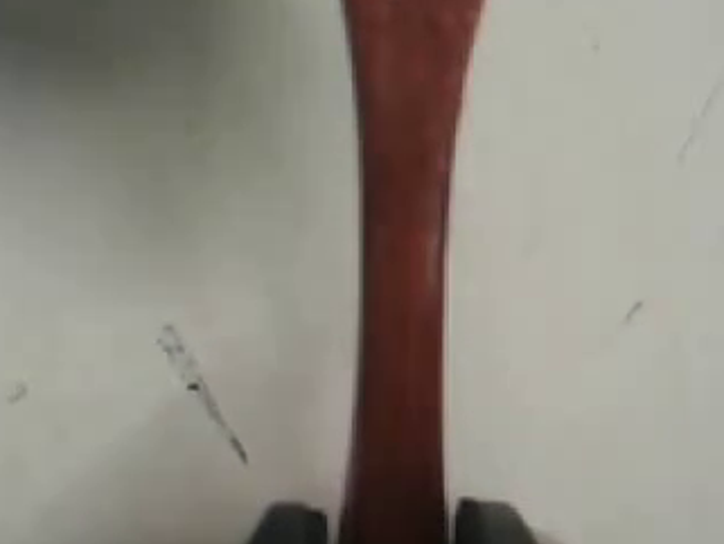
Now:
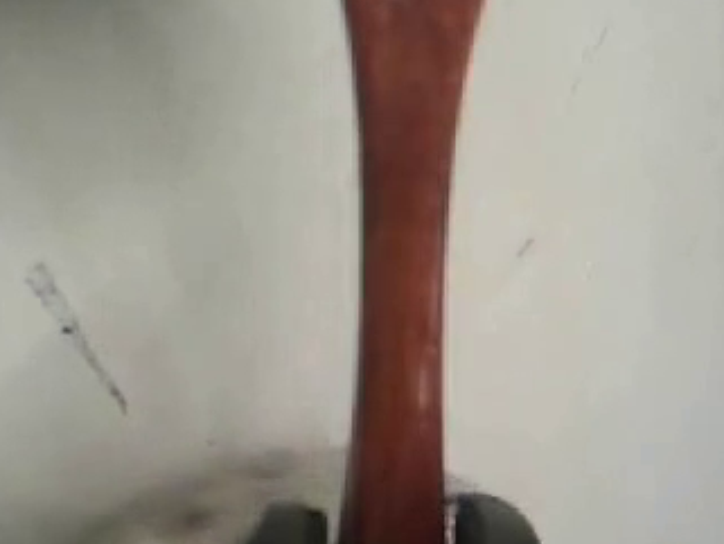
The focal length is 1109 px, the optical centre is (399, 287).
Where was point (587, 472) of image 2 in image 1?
[701, 537]
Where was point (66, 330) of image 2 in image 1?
[192, 386]
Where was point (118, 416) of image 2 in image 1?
[239, 467]
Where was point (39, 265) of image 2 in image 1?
[167, 326]
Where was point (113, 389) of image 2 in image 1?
[234, 442]
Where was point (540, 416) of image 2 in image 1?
[649, 478]
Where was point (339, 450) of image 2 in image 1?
hidden
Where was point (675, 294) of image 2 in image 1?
out of view
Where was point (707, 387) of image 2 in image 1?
out of view
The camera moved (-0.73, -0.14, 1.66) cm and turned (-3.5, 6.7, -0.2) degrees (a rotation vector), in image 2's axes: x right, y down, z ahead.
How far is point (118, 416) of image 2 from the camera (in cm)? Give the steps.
In image 1: (239, 467)
Lens distortion: small
With the camera's turn undone = (239, 467) rotated by (3.5, -6.7, 0.2) degrees = (105, 401)
Parallax in y = 401 - 416 = -15 px
Pixels from centre = 401 - 287 = 114 px
Depth = (focal length * move down - pixels from centre * move ahead) / parallax = (1109 * (-0.14) - 114 * 1.66) / (-15) = (-155.26 - 189.24) / (-15) = -344.5 / (-15) = 23.0 cm
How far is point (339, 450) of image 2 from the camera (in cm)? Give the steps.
In image 1: hidden, so can't triangulate
Depth by eye ~ 28.0 cm
